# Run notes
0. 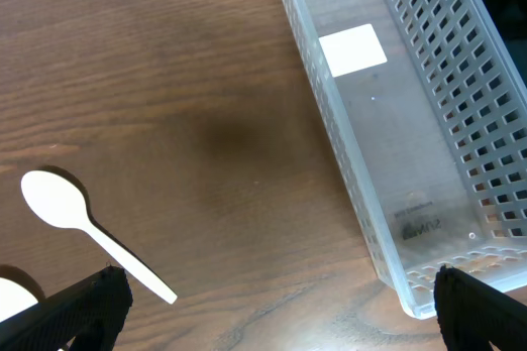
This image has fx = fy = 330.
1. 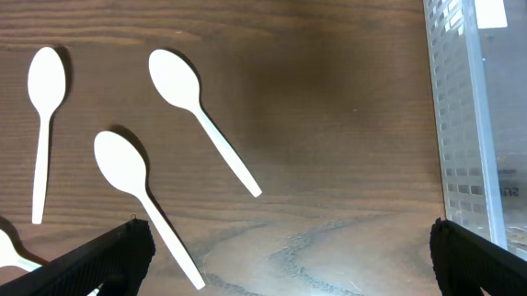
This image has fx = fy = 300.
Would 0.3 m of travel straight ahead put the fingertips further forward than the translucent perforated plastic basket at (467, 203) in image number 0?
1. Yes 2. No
1
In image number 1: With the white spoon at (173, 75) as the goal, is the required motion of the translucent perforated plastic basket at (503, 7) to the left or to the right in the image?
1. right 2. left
2
